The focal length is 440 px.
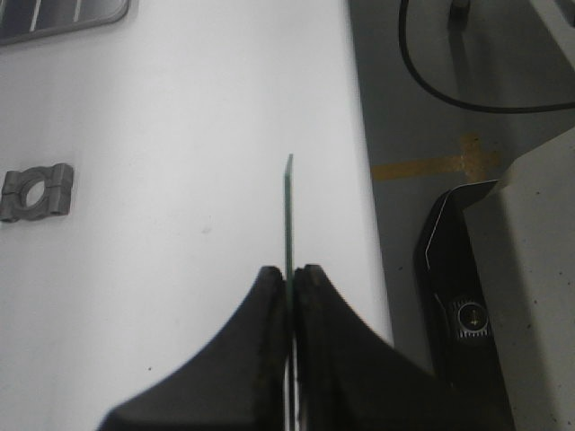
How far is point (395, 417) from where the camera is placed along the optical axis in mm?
52

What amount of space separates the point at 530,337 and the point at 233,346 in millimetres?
672

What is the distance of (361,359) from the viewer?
0.070 meters

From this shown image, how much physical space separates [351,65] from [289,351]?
0.845 ft

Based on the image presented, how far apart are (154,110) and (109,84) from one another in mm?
53

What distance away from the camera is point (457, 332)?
818mm

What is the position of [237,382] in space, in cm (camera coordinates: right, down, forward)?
(-0.7, 2.6, 6.3)

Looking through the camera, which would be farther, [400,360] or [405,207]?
[405,207]

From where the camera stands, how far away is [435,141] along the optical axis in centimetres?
113.4

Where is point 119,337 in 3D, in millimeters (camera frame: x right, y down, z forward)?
(-109, 90, 288)

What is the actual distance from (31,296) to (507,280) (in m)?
0.644

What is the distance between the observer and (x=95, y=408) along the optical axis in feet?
0.903

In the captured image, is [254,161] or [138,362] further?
[254,161]

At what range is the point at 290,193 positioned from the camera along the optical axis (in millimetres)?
293

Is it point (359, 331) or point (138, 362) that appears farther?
point (138, 362)

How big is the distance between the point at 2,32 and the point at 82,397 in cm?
33.1

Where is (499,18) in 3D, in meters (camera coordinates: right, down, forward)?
(0.577, -0.490, 1.224)

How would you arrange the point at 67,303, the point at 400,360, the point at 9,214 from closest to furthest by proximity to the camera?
the point at 400,360 < the point at 67,303 < the point at 9,214

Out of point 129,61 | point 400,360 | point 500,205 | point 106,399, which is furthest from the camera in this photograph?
point 500,205

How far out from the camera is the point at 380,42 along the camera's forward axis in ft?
4.171

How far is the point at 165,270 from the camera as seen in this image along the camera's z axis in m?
0.297

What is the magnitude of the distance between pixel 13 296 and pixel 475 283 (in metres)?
0.763

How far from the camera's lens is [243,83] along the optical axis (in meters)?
0.337
